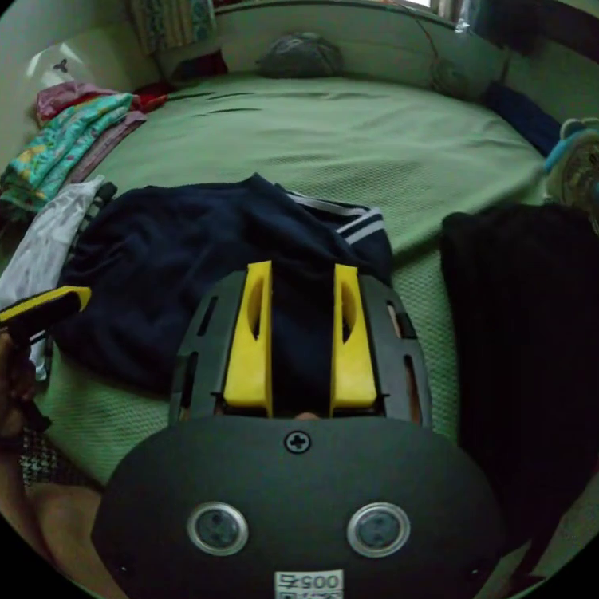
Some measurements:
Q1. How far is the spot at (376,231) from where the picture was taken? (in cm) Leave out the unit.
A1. 23.4

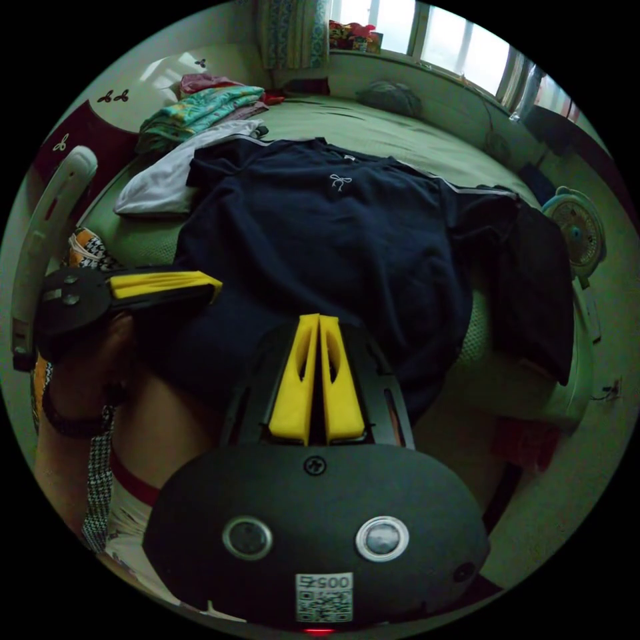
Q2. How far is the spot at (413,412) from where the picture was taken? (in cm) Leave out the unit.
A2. 18.7

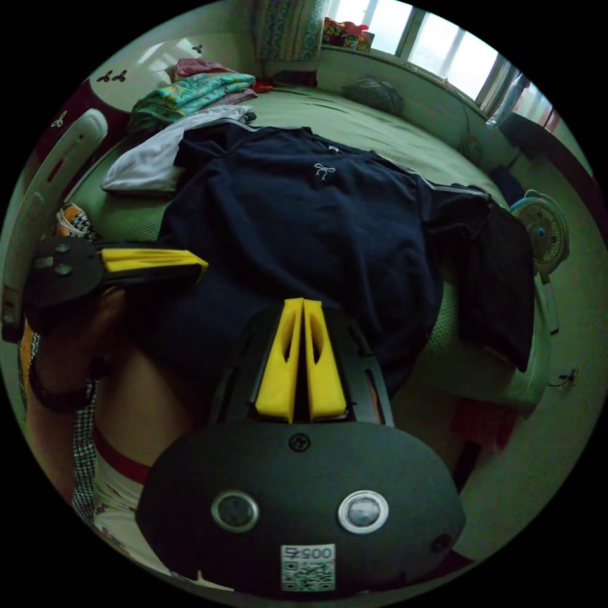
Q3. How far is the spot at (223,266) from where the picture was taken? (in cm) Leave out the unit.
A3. 21.5

